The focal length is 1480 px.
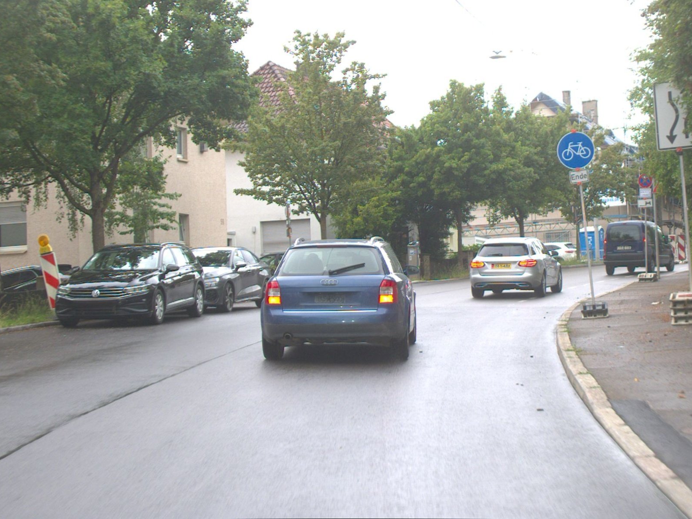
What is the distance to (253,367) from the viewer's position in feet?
53.6

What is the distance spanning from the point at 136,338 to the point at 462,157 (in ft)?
119

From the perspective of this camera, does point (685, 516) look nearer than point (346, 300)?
Yes

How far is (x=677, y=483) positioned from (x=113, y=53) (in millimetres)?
22887

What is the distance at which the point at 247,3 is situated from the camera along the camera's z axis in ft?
110

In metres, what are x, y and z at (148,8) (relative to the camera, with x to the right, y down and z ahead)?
(-4.28, -5.40, 32.16)

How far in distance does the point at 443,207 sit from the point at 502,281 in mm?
25537

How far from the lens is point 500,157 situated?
5753 cm

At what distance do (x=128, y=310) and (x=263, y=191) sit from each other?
2383 cm

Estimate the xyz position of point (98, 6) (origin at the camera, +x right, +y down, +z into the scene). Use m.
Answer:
(-5.13, -5.21, 30.72)

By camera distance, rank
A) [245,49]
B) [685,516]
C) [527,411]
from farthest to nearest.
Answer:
[245,49]
[527,411]
[685,516]

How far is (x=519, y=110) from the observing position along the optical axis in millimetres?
65249

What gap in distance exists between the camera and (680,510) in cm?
790

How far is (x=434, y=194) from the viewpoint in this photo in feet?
194

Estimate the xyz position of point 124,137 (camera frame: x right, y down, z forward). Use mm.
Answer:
(-4921, -2697, 32904)

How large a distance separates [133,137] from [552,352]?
1758 centimetres

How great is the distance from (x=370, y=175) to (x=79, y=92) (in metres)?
20.4

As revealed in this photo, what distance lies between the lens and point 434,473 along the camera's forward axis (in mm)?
9221

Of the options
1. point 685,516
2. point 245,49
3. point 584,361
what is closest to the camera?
point 685,516

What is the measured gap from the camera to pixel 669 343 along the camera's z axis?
687 inches

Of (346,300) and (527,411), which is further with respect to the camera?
(346,300)

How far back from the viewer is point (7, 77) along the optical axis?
2371 cm

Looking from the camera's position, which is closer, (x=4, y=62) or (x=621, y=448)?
(x=621, y=448)
